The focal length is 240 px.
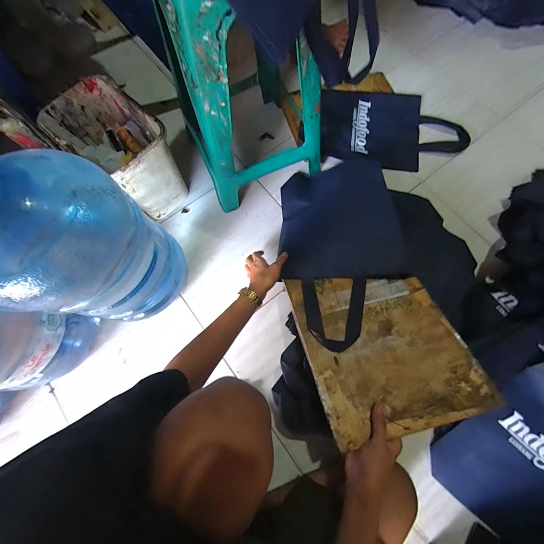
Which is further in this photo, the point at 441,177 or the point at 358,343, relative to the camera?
the point at 441,177

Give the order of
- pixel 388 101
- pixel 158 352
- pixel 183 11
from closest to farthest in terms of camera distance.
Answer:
pixel 183 11 → pixel 158 352 → pixel 388 101

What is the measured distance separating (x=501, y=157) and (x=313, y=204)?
2.142 feet

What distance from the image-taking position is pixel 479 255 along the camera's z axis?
0.690 metres

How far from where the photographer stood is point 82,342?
59.9cm

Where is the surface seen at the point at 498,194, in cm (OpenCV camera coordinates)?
(70.3, -24.2, 73.4)

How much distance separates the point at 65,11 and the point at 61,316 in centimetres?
121.6

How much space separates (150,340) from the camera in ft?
2.196

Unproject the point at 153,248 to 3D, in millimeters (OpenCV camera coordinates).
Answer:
(-241, -48, 478)

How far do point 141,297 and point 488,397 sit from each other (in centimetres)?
66.8

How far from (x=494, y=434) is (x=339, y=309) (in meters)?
0.435

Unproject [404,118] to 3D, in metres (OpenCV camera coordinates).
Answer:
(0.458, -0.531, 0.815)

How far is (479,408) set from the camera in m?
0.381

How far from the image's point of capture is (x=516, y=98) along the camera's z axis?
2.698 feet

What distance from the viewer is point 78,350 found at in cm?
59.4

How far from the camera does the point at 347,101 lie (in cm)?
83.3

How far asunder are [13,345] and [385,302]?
72.5 cm

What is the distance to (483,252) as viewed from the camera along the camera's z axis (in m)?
0.691

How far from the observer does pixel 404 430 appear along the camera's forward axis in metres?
0.383

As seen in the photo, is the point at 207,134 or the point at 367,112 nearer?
the point at 207,134

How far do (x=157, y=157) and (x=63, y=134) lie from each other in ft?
0.915

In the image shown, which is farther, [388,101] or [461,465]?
[388,101]

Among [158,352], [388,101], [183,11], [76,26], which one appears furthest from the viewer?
[76,26]
